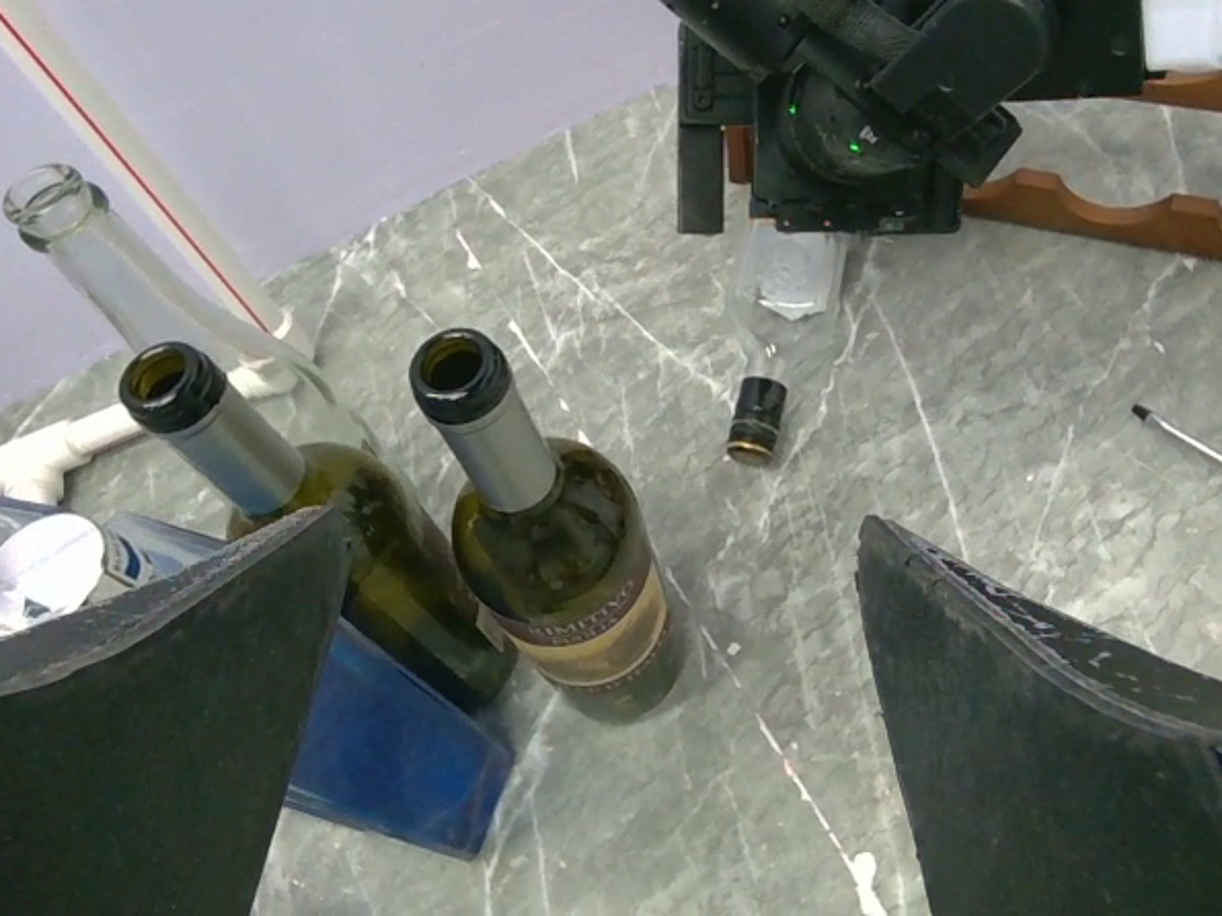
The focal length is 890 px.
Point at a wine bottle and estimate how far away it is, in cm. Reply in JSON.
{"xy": [551, 545], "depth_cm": 32.6}
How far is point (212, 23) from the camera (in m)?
0.565
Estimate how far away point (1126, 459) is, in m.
0.519
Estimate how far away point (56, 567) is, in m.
0.217
